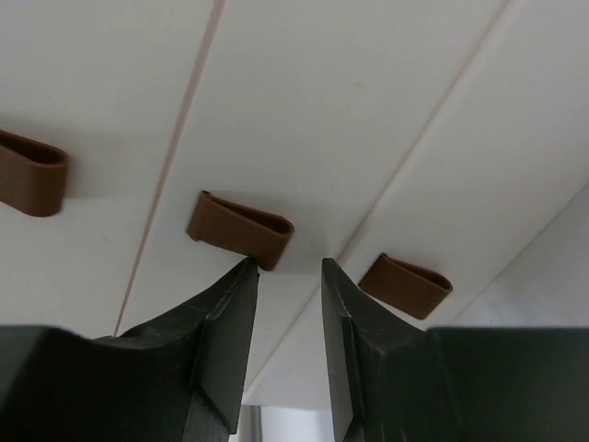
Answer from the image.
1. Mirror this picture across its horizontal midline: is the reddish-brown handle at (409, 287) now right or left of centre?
Right
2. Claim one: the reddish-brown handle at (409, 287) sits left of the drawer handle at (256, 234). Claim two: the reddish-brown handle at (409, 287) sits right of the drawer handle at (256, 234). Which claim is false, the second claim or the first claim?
The first claim
